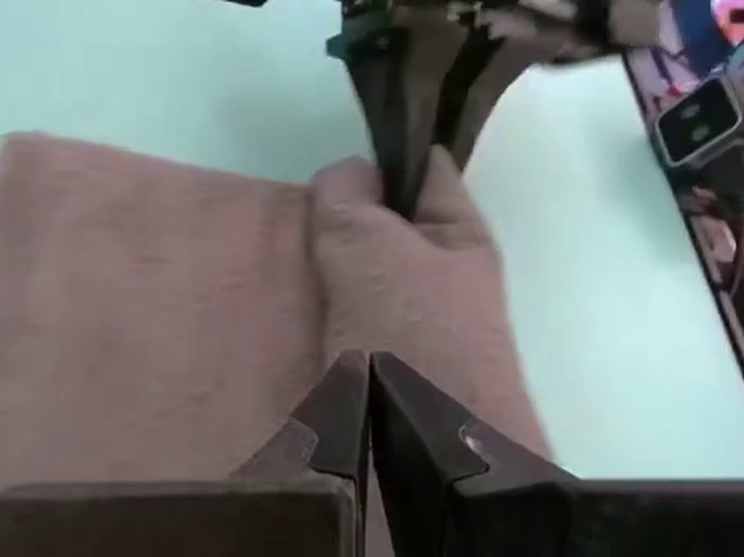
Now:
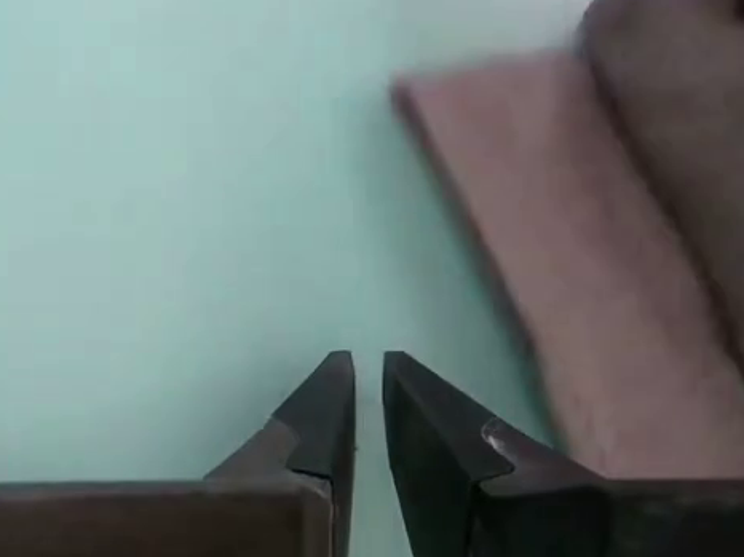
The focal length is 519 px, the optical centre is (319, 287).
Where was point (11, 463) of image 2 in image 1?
out of view
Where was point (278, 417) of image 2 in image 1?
on the gripper
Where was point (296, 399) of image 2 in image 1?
on the gripper
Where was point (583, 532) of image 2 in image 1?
on the gripper
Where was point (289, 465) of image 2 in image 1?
on the gripper
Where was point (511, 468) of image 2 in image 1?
on the gripper
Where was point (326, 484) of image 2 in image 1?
on the gripper
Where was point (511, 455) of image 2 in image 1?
on the gripper
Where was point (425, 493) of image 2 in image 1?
on the gripper
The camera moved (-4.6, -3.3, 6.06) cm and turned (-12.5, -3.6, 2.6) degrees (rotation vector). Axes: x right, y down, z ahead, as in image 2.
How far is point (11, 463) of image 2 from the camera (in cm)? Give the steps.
In image 1: out of view, so can't triangulate
Depth: about 10.2 cm
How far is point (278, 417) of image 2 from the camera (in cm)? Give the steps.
In image 1: it moves with the camera, so can't triangulate
Depth: about 7.4 cm
